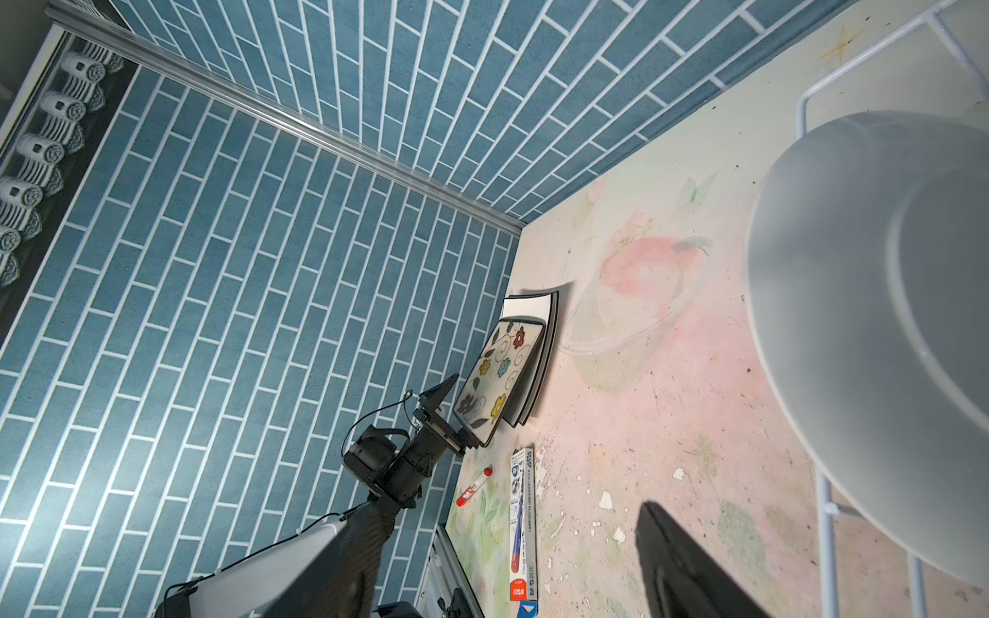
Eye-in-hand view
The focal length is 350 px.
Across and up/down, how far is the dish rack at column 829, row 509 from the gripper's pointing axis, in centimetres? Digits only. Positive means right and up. 12.9, -3.4
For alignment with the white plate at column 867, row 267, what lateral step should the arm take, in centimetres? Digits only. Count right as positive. 13.2
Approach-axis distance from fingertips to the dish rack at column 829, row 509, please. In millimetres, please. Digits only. 28
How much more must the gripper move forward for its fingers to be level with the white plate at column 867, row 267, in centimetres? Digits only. 5.7
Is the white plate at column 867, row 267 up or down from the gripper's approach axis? up
